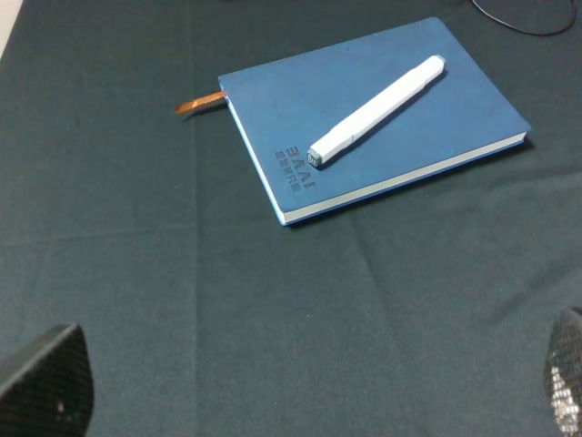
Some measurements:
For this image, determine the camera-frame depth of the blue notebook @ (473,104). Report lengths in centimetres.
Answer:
about 44.1 cm
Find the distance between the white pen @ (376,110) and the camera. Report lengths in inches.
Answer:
about 16.7 in
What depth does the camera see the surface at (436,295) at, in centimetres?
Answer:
about 36.9 cm
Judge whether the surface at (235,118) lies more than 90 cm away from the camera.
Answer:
no
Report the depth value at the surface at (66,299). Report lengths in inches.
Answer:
about 14.5 in
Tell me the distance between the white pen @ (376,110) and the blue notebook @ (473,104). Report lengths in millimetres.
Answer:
about 82 mm
